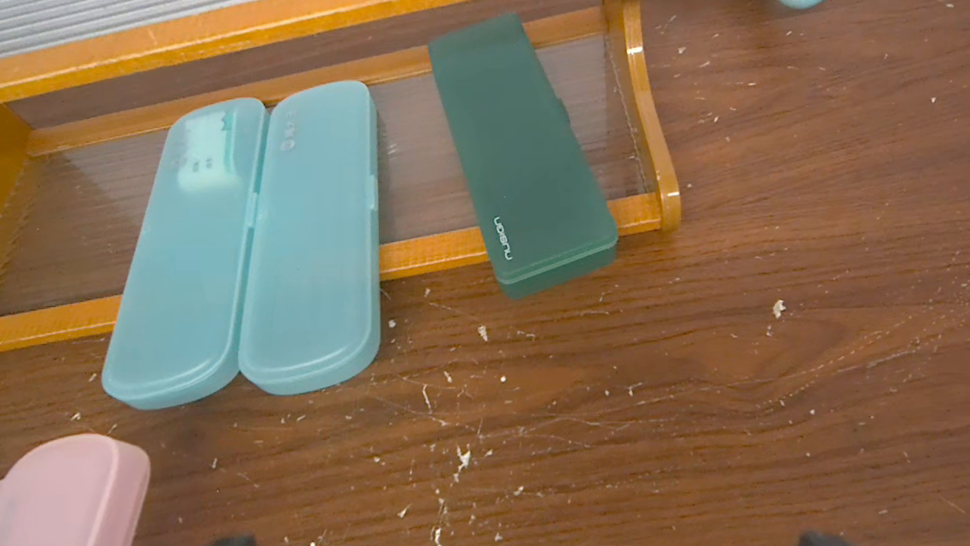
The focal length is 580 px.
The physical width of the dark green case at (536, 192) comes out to 7.1 cm.
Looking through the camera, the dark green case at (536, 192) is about 33.9 cm away.
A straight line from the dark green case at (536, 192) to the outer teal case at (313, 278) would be 14.1 cm long.
